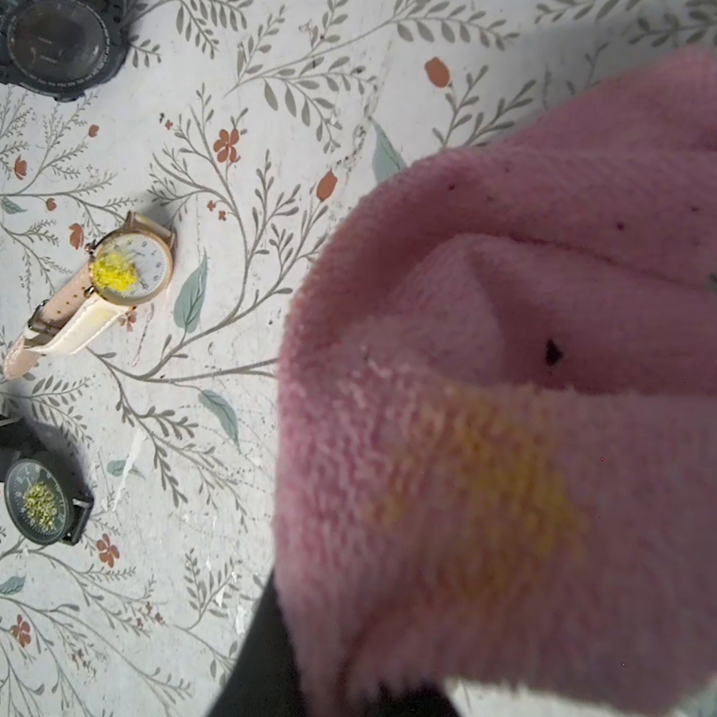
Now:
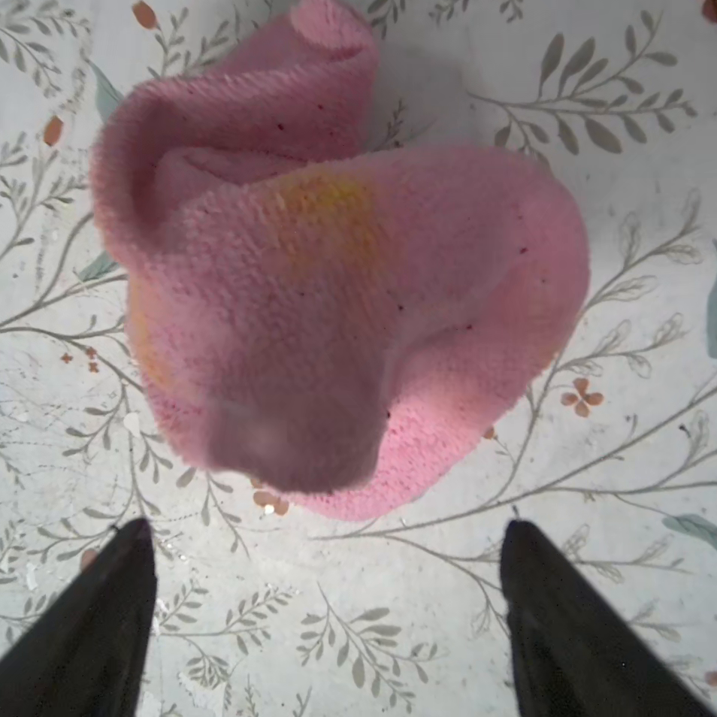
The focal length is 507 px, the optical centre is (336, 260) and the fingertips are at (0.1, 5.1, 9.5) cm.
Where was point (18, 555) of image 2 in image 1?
[232, 593]
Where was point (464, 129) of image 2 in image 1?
out of view
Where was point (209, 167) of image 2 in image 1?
[492, 265]
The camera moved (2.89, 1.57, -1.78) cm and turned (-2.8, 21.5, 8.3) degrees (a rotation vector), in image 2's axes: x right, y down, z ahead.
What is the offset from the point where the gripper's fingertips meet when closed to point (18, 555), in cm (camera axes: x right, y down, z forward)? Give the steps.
Match in image 1: (232, 593)
Lens distortion: small
Corrected for the turn = (232, 593) rotated by (2.8, -21.5, -8.3) degrees = (72, 630)
Parallax in y = 630 − 555 = 75 px
Pixels from centre = 630 − 260 = 370 px
Depth = (focal length × move down − pixels from centre × move ahead) / parallax = (507 × 1.57 − 370 × (-1.78)) / 75 = (795.99 − (-658.6)) / 75 = 1454.59 / 75 = 19.4 cm
Right of the camera ≈ -12.1 cm
Down from the camera ≈ 10.5 cm
Offset = (right, down, depth) − fingertips = (-12.1, 10.5, 19.4) − (0.1, 5.1, 9.5) = (-12.2, 5.4, 9.9) cm
If I closed now, would that point be between the fingertips? no
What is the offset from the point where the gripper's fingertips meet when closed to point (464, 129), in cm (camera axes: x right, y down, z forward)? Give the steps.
Match in image 1: out of view, so can't triangulate
Depth ≈ 16.6 cm
Right of the camera ≈ 4.2 cm
Down from the camera ≈ -4.0 cm
Offset = (right, down, depth) − fingertips = (4.2, -4.0, 16.6) − (0.1, 5.1, 9.5) = (4.1, -9.1, 7.1) cm
If I closed now, would that point be between the fingertips? no
